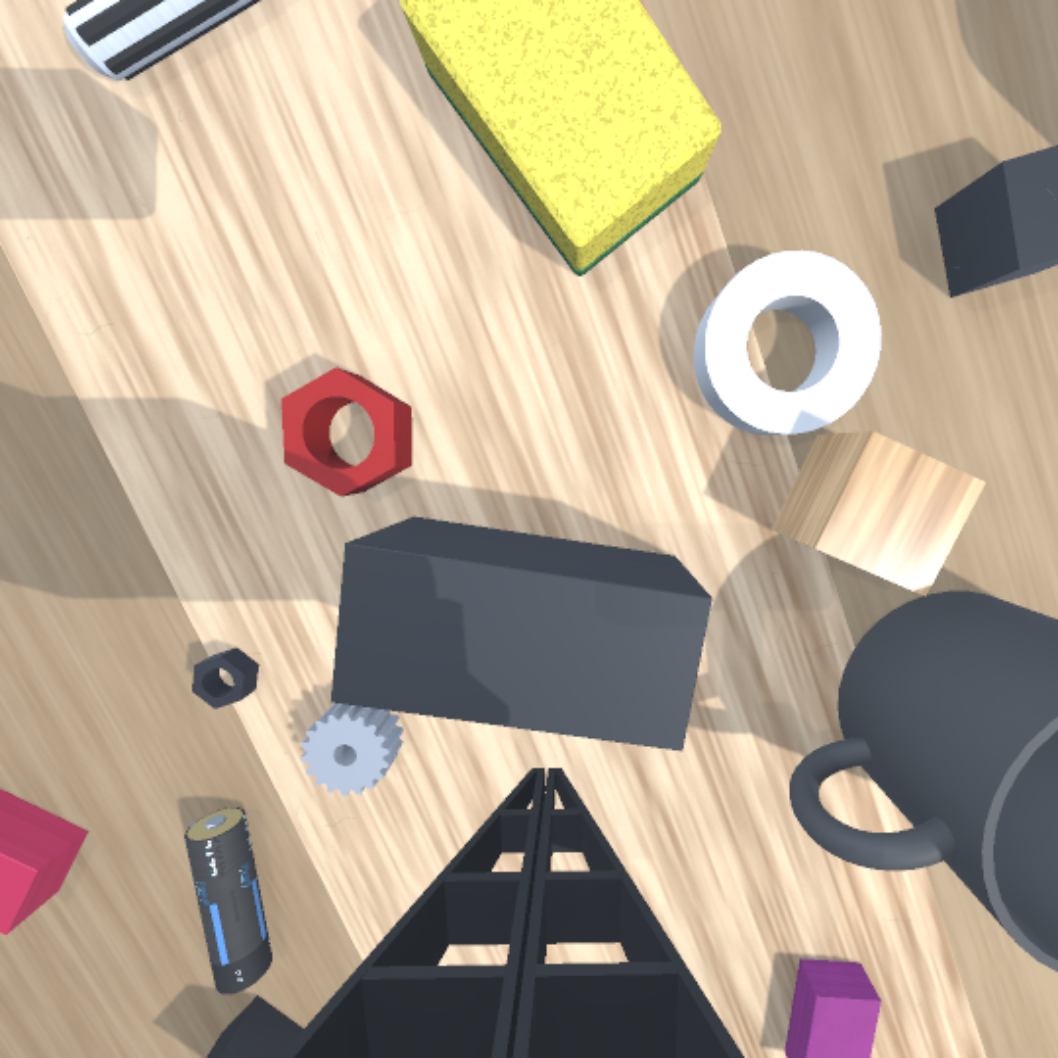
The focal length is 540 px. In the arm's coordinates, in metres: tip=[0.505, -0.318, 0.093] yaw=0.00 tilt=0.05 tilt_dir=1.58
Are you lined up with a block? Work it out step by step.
Block: at (520, 631)
Going straight down, the gripper lands at: (560, 655)
Gap right in the image ≈ -0.008 m
Gap up in the image ≈ 0.032 m
Image right, in the arm's axes = (cos(yaw), sin(yaw)) = (cos(0.00), sin(0.00)) = (1.000, 0.000)
Image up, in the arm's axes = (-sin(yaw), cos(yaw)) = (0.000, 1.000)
Move = gap right × image right + gap up × image up = -0.008 × (1.000, 0.000) + 0.032 × (0.000, 1.000) = (-0.008, 0.032) m
New position = tip + move = (0.505, -0.318) + (-0.008, 0.032) = (0.497, -0.286) m
Length of the move = √((-0.008)² + 0.032²) = 0.033 m
Lined up (within 0.02 m)? 0.033 ≥ 0.02, so no
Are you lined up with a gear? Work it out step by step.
Gear: at (357, 731)
Going straight down, the gripper lands at: (560, 655)
Gap right in the image ≈ -0.077 m
Gap up in the image ≈ -0.022 m
Image right, in the arm's axes = (cos(yaw), sin(yaw)) = (cos(0.00), sin(0.00)) = (1.000, 0.000)
Image up, in the arm's axes = (-sin(yaw), cos(yaw)) = (0.000, 1.000)
Move = gap right × image right + gap up × image up = -0.077 × (1.000, 0.000) + (-0.022) × (0.000, 1.000) = (-0.077, -0.022) m
New position = tip + move = (0.505, -0.318) + (-0.077, -0.022) = (0.428, -0.340) m
Length of the move = √((-0.077)² + (-0.022)²) = 0.080 m
Lined up (within 0.02 m)? 0.080 ≥ 0.02, so no
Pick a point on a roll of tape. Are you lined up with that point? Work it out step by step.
Roll of tape: at (829, 324)
Going straight down, the gripper lands at: (560, 655)
Gap right in the image ≈ 0.098 m
Gap up in the image ≈ 0.126 m
Image right, in the arm's axes = (cos(yaw), sin(yaw)) = (cos(0.00), sin(0.00)) = (1.000, 0.000)
Image up, in the arm's axes = (-sin(yaw), cos(yaw)) = (0.000, 1.000)
Move = gap right × image right + gap up × image up = 0.098 × (1.000, 0.000) + 0.126 × (0.000, 1.000) = (0.098, 0.126) m
New position = tip + move = (0.505, -0.318) + (0.098, 0.126) = (0.603, -0.192) m
Length of the move = √(0.098² + 0.126²) = 0.160 m
Lined up (within 0.02 m)? 0.160 ≥ 0.02, so no
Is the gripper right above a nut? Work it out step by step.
Nut: at (316, 439)
Going straight down, the gripper lands at: (560, 655)
Gap right in the image ≈ -0.086 m
Gap up in the image ≈ 0.088 m
Image right, in the arm's axes = (cos(yaw), sin(yaw)) = (cos(0.00), sin(0.00)) = (1.000, 0.000)
Image up, in the arm's axes = (-sin(yaw), cos(yaw)) = (0.000, 1.000)
Move = gap right × image right + gap up × image up = -0.086 × (1.000, 0.000) + 0.088 × (0.000, 1.000) = (-0.086, 0.088) m
New position = tip + move = (0.505, -0.318) + (-0.086, 0.088) = (0.419, -0.230) m
Length of the move = √((-0.086)² + 0.088²) = 0.123 m
Lined up (within 0.02 m)? 0.123 ≥ 0.02, so no
